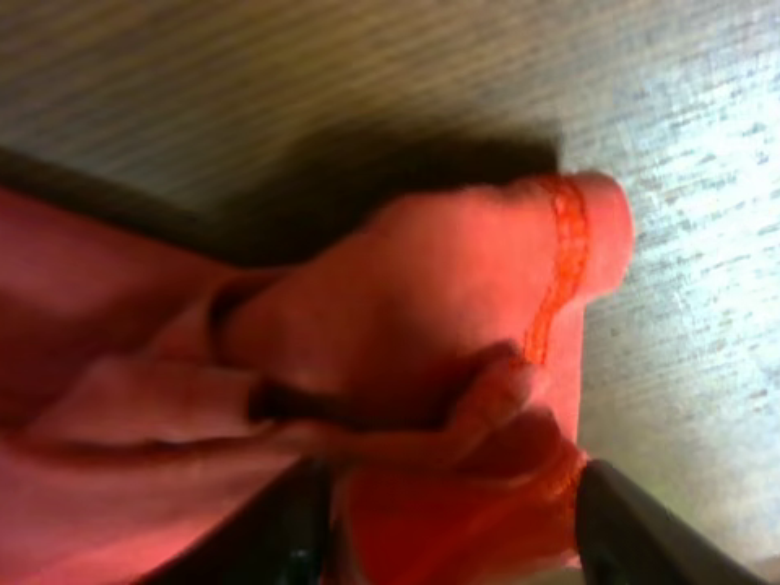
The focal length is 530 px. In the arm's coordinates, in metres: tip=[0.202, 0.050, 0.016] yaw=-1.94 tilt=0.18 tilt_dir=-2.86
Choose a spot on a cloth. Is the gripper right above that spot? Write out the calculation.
Cloth: pixel (151, 371)
Going straight down, the gripper lands at: (450, 484)
Error right in the picture ≈ -0.046 m
Error up in the picture ≈ 0.027 m
Picture right, in the arm's axes = (cos(yaw), sin(yaw)) = (cos(-1.94), sin(-1.94)) = (-0.361, -0.933)
Picture up, in the arm's axes = (-sin(yaw), cos(yaw)) = (0.933, -0.361)
Move = error right × picture right + error up × picture up = -0.046 × (-0.361, -0.933) + 0.027 × (0.933, -0.361) = (0.042, 0.033) m
New position = tip + move = (0.202, 0.050) + (0.042, 0.033) = (0.244, 0.083) m
Length of the move = √(0.042² + 0.033²) = 0.053 m
Lined up (within 0.02 m)? 0.053 ≥ 0.02, so no
